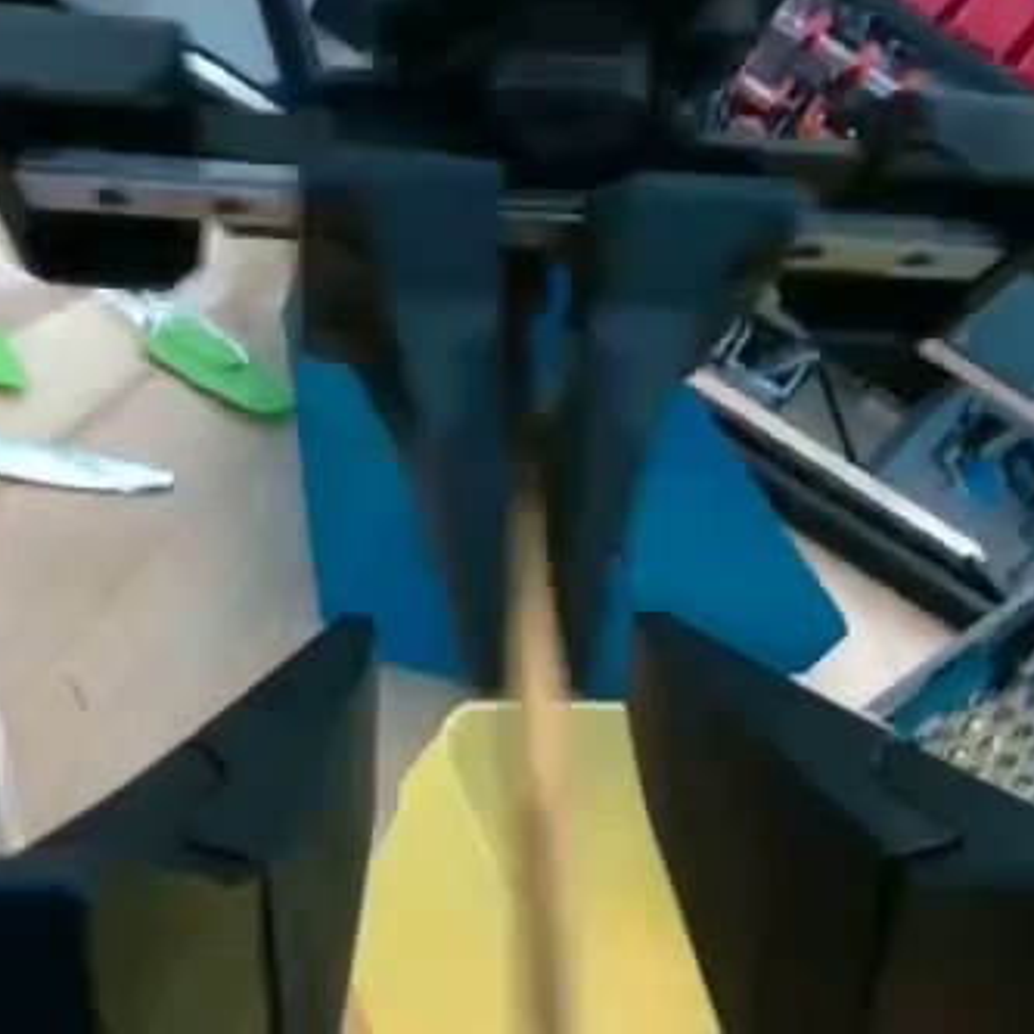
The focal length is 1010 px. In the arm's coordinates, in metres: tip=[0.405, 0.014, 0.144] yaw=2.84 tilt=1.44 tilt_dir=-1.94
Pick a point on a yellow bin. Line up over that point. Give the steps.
Yellow bin: pixel (436, 846)
Going straight down, the gripper lands: below the image
Error right in the image ≈ 0.048 m
Error up in the image ≈ 0.066 m
Image right, in the arm's axes = (cos(yaw), sin(yaw)) = (cos(2.84), sin(2.84)) = (-0.955, 0.297)
Image up, in the arm's axes = (-sin(yaw), cos(yaw)) = (-0.297, -0.955)
Move = error right × image right + error up × image up = 0.048 × (-0.955, 0.297) + 0.066 × (-0.297, -0.955) = (-0.065, -0.049) m
Target = tip + move = (0.405, 0.014) + (-0.065, -0.049) = (0.340, -0.035) m
Length of the move = √((-0.065)² + (-0.049)²) = 0.081 m
Already lined up (within 0.02 m)? 0.081 ≥ 0.02, so no
